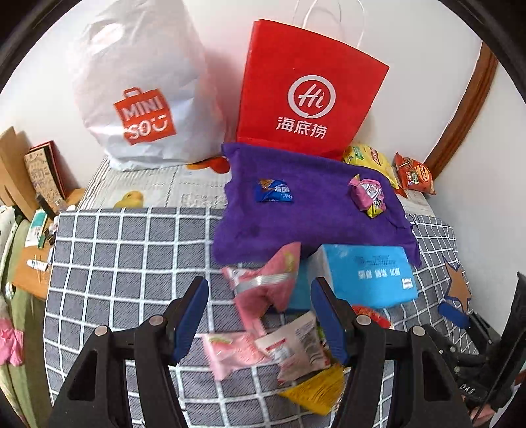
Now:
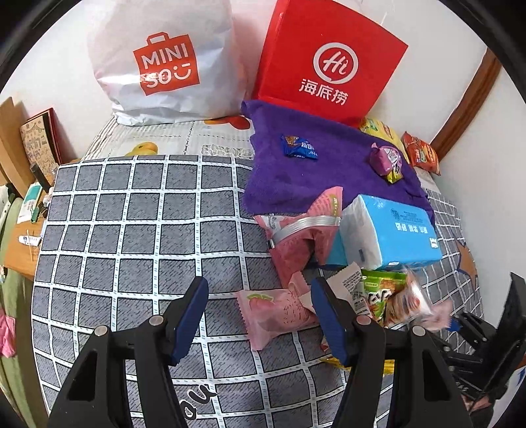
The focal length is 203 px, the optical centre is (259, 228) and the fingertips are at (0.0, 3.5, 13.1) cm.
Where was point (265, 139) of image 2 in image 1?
[237, 189]
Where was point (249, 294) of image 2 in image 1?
[211, 337]
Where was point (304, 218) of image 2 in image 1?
[260, 276]
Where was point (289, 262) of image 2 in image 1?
[248, 312]
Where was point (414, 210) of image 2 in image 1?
[387, 251]
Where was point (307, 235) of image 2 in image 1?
[261, 292]
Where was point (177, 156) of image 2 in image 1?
[158, 209]
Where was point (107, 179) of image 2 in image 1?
[100, 229]
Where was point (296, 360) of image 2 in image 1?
[253, 390]
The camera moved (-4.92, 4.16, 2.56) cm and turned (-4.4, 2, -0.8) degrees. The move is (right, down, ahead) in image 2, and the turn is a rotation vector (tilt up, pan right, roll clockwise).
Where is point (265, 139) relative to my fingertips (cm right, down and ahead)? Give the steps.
Match in image 1: (237, 189)
Lens distortion: small
Without the rotation = (237, 189) rotated by (4.4, -2, 0.8) degrees = (230, 172)
Parallax in x = 230 - 265 = -35 px
Pixels from centre = 230 - 259 = -29 px
Depth = (focal length × move right - pixels from centre × move ahead) / parallax = (203 × (-4.92) - (-29) × 2.56) / (-35) = (-998.76 - (-74.24)) / (-35) = -924.52 / (-35) = 26.4 cm
Right of the camera ≈ 0.9 cm
Down from the camera ≈ -12.6 cm
Offset = (right, down, depth) - fingertips = (0.9, -12.6, 26.4) - (0.0, 3.5, 13.1) = (0.9, -16.1, 13.3) cm
Between the fingers? no
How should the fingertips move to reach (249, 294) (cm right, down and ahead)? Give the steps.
Match in image 1: (211, 337)
Lens distortion: too large to triangulate
Depth ≈ 16.6 cm
Right of the camera = (x - centre x) × depth / focal length = (249 - 259) × 16.6 / 203 = -0.8 cm
Down from the camera = (y - centre y) × depth / focal length = (294 - 228) × 16.6 / 203 = 5.4 cm
Offset = (right, down, depth) - fingertips = (-0.8, 5.4, 16.6) - (0.0, 3.5, 13.1) = (-0.8, 1.9, 3.5) cm
Between the fingers? no
